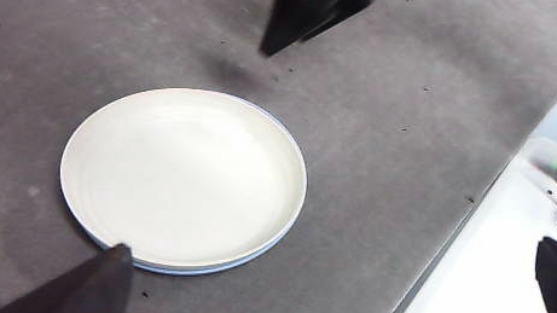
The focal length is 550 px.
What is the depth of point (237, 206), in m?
0.494
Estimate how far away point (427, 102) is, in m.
0.654
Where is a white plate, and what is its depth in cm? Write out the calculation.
Pixel: (189, 177)
Endpoints: (61, 181), (306, 181)
Apparent size = 306 - 61 = 245 px
Physical size: about 20.9 cm
Depth = focal length * physical size / apparent size = 550 * 20.9 / 245 = 46.9 cm
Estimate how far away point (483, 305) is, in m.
0.481
